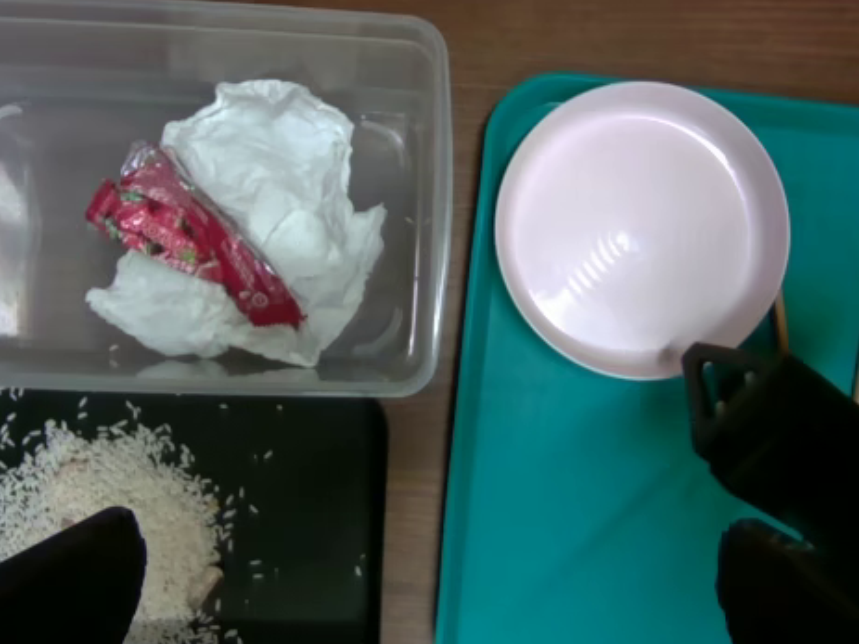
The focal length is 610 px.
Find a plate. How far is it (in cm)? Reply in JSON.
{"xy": [644, 225], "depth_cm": 39.2}
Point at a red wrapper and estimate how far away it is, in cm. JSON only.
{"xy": [149, 212], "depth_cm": 34.6}
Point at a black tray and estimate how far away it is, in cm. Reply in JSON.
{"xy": [303, 615], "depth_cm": 38.2}
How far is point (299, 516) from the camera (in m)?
0.383
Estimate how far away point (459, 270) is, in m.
0.389
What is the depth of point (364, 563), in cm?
38.4
